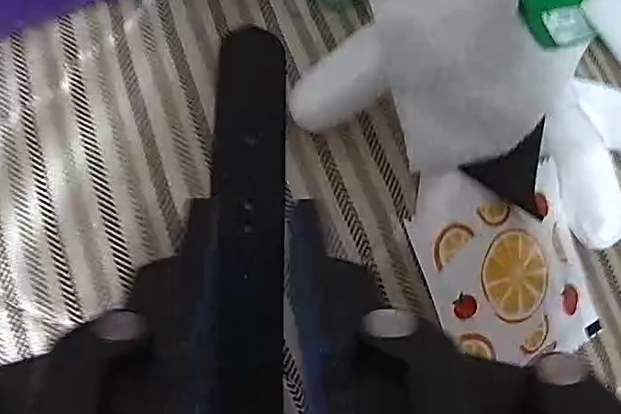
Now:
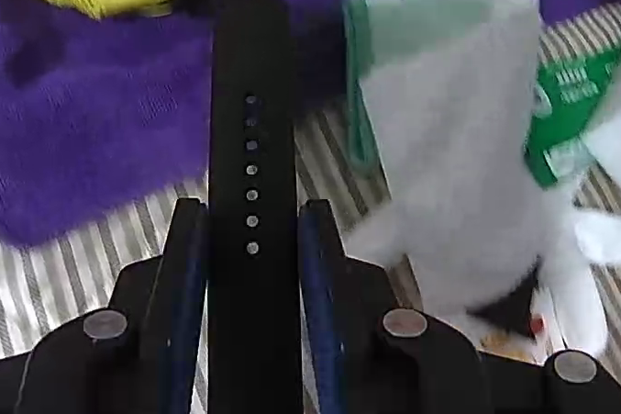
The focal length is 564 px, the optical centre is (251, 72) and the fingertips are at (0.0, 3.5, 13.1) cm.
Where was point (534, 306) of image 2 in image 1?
[538, 182]
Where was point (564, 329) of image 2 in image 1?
[573, 214]
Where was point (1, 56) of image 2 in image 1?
out of view
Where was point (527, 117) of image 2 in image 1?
out of view
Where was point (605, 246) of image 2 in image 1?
[613, 126]
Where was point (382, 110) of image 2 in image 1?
out of view
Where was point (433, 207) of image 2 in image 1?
[422, 31]
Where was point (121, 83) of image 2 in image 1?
out of view
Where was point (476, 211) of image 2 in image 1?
[470, 50]
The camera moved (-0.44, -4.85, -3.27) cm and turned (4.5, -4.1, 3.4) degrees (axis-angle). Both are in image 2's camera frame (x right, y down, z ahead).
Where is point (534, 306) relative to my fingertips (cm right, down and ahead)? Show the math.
Same point in image 1: (538, 182)
Lens distortion: too large to triangulate
Estimated depth: about 18.0 cm
Right of the camera: about 10.7 cm
Down from the camera: about 8.8 cm
From the fingertips = (right, down, depth) - fingertips = (10.7, 8.8, 18.0) - (0.0, 3.5, 13.1) = (10.7, 5.3, 4.9) cm
Between the fingers? no
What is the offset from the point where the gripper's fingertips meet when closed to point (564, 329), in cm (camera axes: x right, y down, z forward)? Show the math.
Same point in image 1: (573, 214)
Lens distortion: too large to triangulate
Estimated depth: about 17.6 cm
Right of the camera: about 12.0 cm
Down from the camera: about 9.9 cm
From the fingertips = (right, down, depth) - fingertips = (12.0, 9.9, 17.6) - (0.0, 3.5, 13.1) = (12.0, 6.4, 4.5) cm
Between the fingers? no
